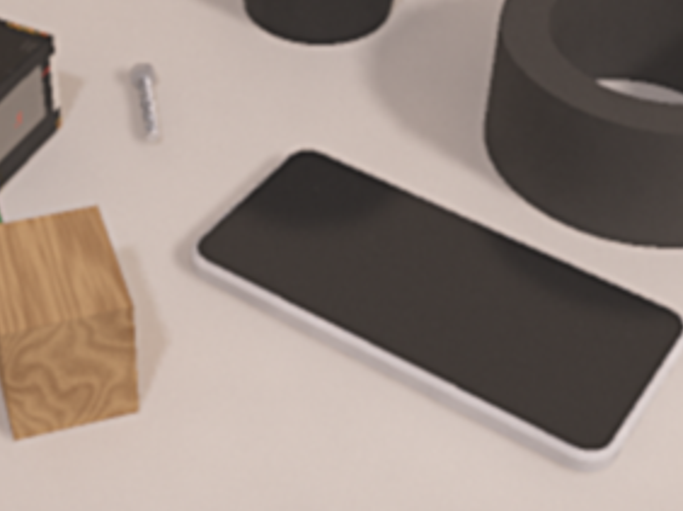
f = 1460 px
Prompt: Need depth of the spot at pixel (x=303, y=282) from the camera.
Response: The spot at pixel (x=303, y=282) has a depth from the camera of 456 mm.

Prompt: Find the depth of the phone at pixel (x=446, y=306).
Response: Relative to the camera, the phone at pixel (x=446, y=306) sits at a depth of 452 mm.

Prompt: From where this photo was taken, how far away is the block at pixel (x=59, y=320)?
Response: Judging by eye, the block at pixel (x=59, y=320) is 389 mm from the camera.

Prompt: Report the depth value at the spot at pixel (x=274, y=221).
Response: The spot at pixel (x=274, y=221) is at a depth of 475 mm.

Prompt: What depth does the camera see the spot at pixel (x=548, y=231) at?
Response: The spot at pixel (x=548, y=231) is at a depth of 491 mm.

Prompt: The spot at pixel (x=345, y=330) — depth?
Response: From where the picture was taken, the spot at pixel (x=345, y=330) is about 442 mm away.

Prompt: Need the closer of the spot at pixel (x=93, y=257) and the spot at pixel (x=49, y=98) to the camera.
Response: Checking the spot at pixel (x=93, y=257) against the spot at pixel (x=49, y=98), the one with less depth is the spot at pixel (x=93, y=257).

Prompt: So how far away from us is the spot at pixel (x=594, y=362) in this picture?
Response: The z-distance from the camera to the spot at pixel (x=594, y=362) is 439 mm.

